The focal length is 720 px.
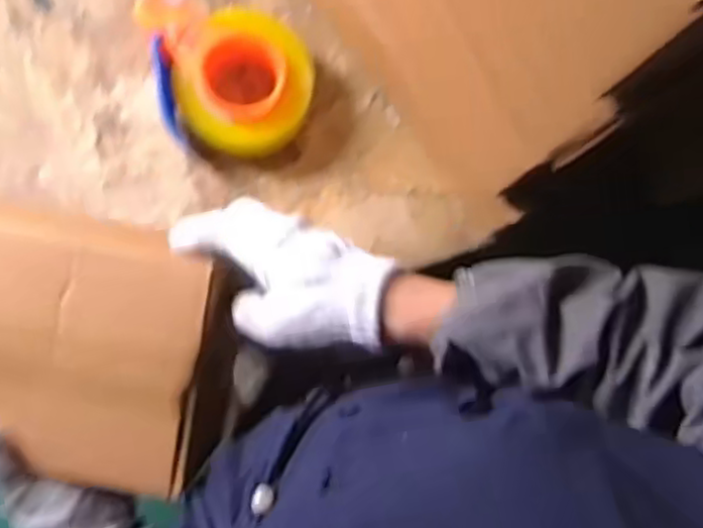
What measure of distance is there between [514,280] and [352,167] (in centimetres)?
33.6

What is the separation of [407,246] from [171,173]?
243mm

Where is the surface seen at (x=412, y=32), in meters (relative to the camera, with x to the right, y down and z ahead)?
(0.050, -0.185, 0.586)

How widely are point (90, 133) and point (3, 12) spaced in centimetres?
14.0

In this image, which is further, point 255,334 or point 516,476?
point 255,334

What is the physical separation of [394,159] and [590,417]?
0.444m

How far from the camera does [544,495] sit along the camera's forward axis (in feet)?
0.924

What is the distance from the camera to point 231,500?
1.526 ft

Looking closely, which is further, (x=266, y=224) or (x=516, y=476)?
(x=266, y=224)

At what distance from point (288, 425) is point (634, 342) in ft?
0.750

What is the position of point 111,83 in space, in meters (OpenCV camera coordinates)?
(-0.232, -0.175, 0.726)

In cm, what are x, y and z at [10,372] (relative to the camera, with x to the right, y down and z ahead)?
(-23.2, 7.4, 50.9)

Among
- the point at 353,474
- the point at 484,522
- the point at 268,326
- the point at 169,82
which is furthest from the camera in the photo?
the point at 169,82

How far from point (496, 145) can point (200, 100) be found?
0.944ft

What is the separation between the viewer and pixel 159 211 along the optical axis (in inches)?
27.99

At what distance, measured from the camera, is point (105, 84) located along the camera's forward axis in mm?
728

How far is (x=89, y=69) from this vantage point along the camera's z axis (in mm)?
733

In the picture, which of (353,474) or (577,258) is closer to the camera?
(353,474)

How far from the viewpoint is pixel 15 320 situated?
1.641ft

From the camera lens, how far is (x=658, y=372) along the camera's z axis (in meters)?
0.408

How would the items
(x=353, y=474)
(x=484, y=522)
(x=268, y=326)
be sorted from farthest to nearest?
(x=268, y=326)
(x=353, y=474)
(x=484, y=522)

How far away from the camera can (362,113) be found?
0.734m

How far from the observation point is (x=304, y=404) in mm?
498
